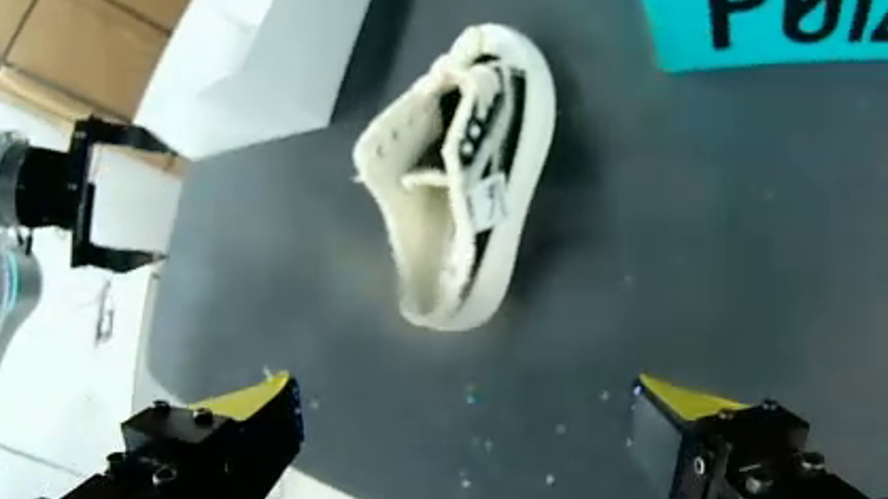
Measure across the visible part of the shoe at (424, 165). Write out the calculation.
Actual size ≈ 14.2 cm
Endpoints: (355, 145), (533, 197)
Size in pixels = sqrt((533 - 355)^2 + (197 - 145)^2) = 185 px
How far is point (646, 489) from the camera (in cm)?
24.6
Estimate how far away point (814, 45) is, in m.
0.245
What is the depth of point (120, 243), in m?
1.186
